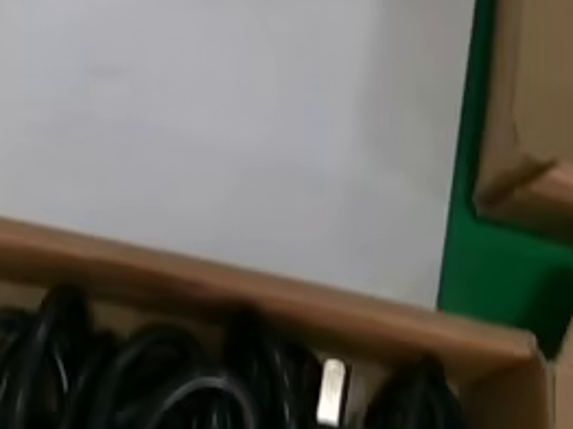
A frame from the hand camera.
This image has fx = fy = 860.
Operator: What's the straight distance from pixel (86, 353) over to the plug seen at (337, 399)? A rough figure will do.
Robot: approximately 0.08 m
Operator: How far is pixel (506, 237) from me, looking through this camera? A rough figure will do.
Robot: approximately 0.35 m
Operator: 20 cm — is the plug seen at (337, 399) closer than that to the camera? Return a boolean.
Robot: false
